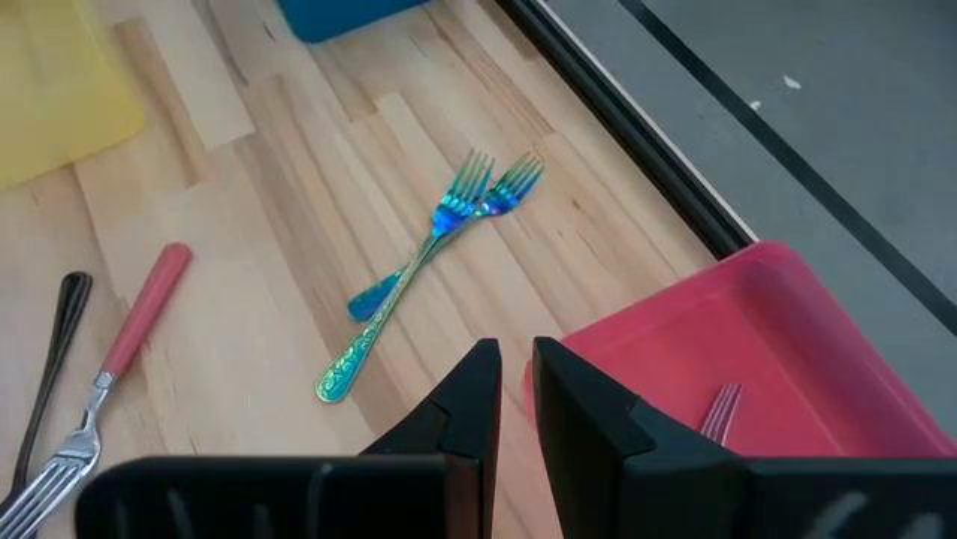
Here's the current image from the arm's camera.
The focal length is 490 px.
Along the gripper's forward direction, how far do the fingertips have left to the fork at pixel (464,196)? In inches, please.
10.7 inches
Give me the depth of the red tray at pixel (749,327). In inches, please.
13.3 inches
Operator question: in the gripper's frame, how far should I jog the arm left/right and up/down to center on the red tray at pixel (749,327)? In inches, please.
7.1 inches right; 3.9 inches down
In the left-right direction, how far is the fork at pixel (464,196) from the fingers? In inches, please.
0.7 inches left
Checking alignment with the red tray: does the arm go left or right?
right
